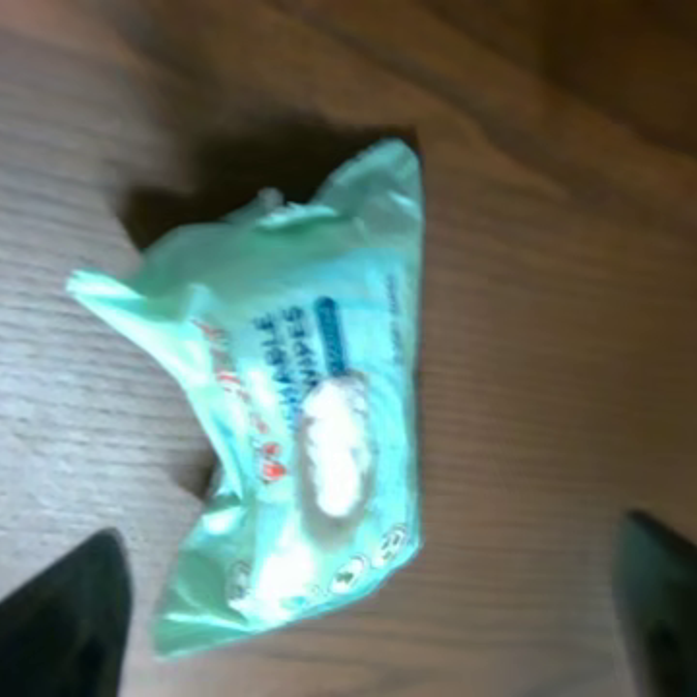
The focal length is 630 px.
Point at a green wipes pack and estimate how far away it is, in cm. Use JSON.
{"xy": [268, 303], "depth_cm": 11.9}
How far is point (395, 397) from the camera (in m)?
0.137
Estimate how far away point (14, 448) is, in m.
0.158
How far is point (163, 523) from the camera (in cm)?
17.9
